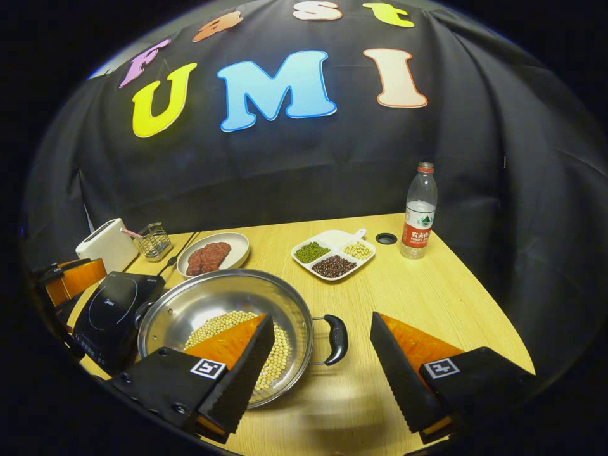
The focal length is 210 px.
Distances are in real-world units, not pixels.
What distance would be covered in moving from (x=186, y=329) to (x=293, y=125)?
615 millimetres

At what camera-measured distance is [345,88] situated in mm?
455

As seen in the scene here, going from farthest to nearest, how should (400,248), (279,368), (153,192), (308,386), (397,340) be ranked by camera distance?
(153,192)
(400,248)
(279,368)
(308,386)
(397,340)

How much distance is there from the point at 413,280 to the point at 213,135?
0.70 metres

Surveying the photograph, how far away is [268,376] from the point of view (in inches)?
7.56

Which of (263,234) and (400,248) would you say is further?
(263,234)

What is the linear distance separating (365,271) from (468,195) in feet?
1.76

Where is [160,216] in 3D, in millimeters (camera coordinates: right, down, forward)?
(-593, -55, 688)

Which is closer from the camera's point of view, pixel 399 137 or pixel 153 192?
pixel 399 137

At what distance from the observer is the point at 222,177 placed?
0.61 metres

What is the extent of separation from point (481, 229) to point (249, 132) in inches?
36.23

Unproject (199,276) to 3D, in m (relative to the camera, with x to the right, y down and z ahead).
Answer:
(-0.189, 0.096, 0.323)

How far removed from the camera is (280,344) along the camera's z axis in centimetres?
24.3

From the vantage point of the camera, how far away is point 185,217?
2.250 ft

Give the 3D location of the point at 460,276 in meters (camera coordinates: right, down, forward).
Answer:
(0.302, 0.107, 0.303)

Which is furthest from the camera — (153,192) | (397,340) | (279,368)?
(153,192)

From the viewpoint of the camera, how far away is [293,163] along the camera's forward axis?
582 millimetres

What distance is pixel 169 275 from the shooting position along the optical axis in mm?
442

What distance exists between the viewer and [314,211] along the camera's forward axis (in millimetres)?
646

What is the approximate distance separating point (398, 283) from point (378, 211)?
0.35 m

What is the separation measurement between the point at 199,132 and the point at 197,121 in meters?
0.05

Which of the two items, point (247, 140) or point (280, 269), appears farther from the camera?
point (247, 140)

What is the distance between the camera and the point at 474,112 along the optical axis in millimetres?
391
